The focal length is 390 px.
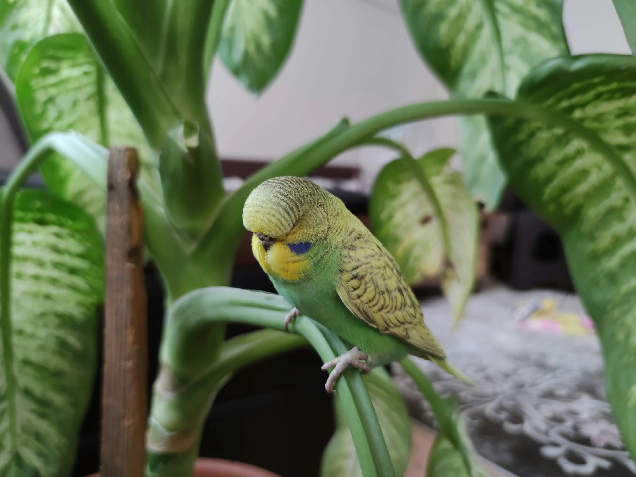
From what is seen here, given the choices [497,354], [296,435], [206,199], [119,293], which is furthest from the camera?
[497,354]

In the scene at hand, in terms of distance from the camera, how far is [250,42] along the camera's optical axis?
54 cm

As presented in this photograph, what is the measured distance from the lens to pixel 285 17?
20.4 inches

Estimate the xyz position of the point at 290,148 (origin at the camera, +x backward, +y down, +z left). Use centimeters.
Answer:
(-220, -50, 15)

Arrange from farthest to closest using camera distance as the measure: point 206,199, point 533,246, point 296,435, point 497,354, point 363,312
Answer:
point 533,246, point 497,354, point 296,435, point 206,199, point 363,312

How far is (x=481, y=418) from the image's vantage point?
2.72ft

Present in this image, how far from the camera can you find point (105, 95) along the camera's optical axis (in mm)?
446

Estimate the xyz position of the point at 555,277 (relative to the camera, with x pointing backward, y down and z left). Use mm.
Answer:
(-2096, 207, -1272)

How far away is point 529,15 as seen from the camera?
394 millimetres

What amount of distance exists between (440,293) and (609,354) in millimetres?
1799

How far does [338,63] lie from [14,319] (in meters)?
2.19

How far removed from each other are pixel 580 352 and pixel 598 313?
46.8 inches

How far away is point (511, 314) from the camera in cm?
176

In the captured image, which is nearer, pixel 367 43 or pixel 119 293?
pixel 119 293

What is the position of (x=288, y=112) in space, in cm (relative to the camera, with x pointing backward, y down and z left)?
(-217, -70, 16)

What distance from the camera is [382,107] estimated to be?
8.03 ft

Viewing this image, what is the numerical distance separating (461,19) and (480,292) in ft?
6.60

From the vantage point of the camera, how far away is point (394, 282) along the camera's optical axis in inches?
8.9

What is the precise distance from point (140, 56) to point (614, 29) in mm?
498

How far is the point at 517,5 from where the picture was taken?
0.40 meters

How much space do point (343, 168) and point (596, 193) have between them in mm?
2059

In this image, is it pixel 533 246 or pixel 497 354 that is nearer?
pixel 497 354

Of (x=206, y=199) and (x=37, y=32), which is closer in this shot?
(x=206, y=199)
